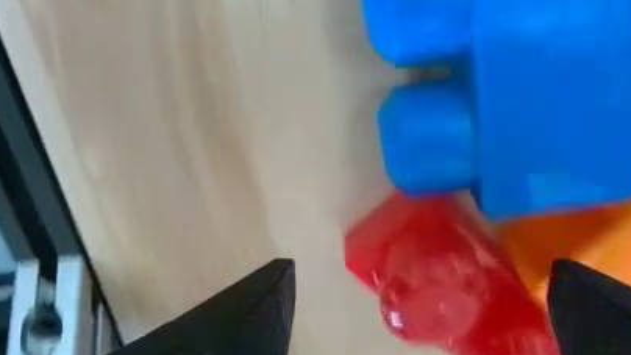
[INFO] pixel 409,116 z-depth: 10.8 cm
[INFO] d(pixel 274,33, pixel 199,116): 3.0 cm
[INFO] measured distance pixel 409,116 to pixel 10,311: 13.1 cm
[INFO] pixel 458,204 camera range: 12.6 cm
[INFO] camera range to pixel 10,311: 15.7 cm
[INFO] pixel 274,33 depth estimate: 12.8 cm
